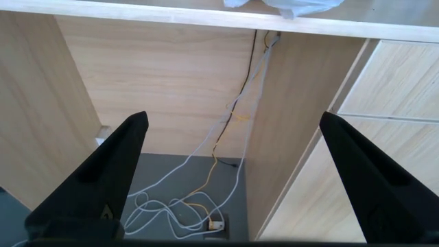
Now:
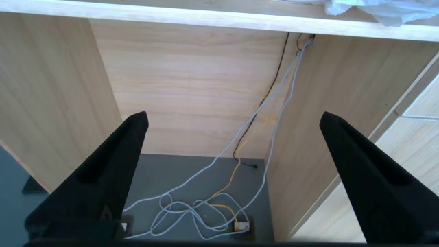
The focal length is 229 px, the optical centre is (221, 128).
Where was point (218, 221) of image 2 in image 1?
[192, 220]
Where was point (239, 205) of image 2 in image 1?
[215, 204]
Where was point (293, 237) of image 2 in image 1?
[263, 235]
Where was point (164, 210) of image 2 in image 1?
[139, 209]
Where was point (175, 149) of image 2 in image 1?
[154, 148]
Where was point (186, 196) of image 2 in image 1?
[162, 195]
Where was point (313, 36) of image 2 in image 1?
[279, 34]
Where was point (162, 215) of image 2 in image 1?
[137, 213]
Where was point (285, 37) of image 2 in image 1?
[253, 35]
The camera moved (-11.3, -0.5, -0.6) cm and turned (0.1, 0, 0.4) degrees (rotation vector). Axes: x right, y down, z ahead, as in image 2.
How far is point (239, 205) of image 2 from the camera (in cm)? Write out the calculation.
Same point in image 1: (215, 204)
Lens distortion: small
Without the rotation = (215, 204) rotated by (-0.1, 0, -0.4) degrees = (216, 204)
Disparity in x = 216 - 239 = -23 px
Pixels from centre = 216 - 221 = -5 px
Depth = (focal length · move right - pixels from centre · move ahead) / disparity = (229 · (-11.3) - (-5) · (-0.6)) / (-23) = (-2587.7 - 3) / (-23) = -2590.7 / (-23) = 112.6 cm
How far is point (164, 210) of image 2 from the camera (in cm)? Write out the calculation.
Same point in image 1: (139, 209)
Lens distortion: small
Without the rotation = (139, 209) rotated by (-0.1, 0, -0.4) degrees = (140, 210)
Disparity in x = 140 - 164 = -24 px
Pixels from centre = 140 - 221 = -81 px
Depth = (focal length · move right - pixels from centre · move ahead) / disparity = (229 · (-11.3) - (-81) · (-0.6)) / (-24) = (-2587.7 - 48.6) / (-24) = -2636.3 / (-24) = 109.8 cm
